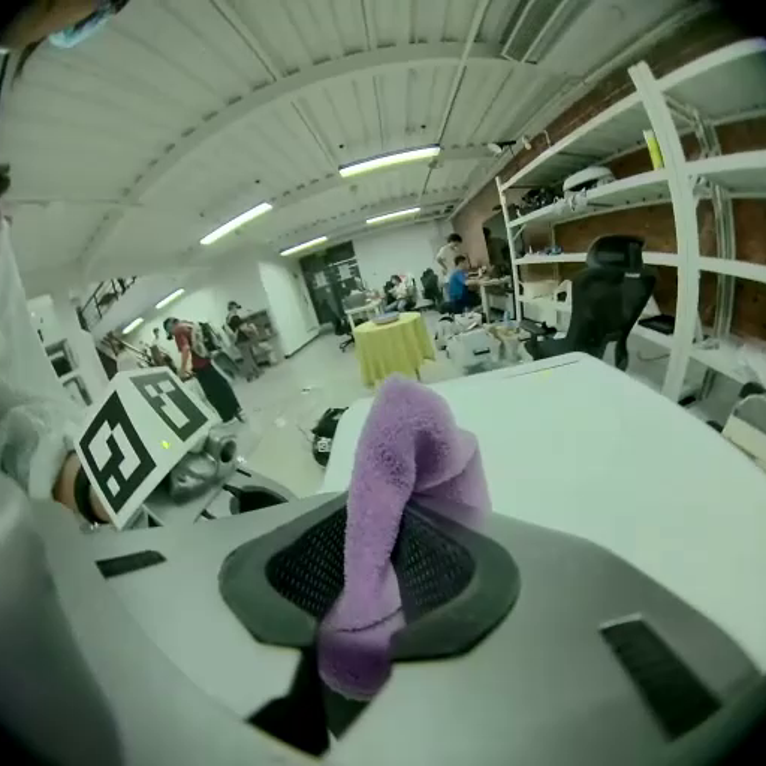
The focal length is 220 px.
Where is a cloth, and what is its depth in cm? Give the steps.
Location: (397, 347)
Endpoints: (357, 356), (430, 339)
Size in the image = sqrt((430 - 357)^2 + (356 - 339)^2) = 75 px
Actual size ≈ 65.1 cm
Distance from the camera = focal length * actual size / size in the image = 220 * 65.1 / 75 = 191.0 cm
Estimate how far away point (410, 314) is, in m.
1.948
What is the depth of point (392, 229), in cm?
492.3
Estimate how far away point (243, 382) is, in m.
4.287
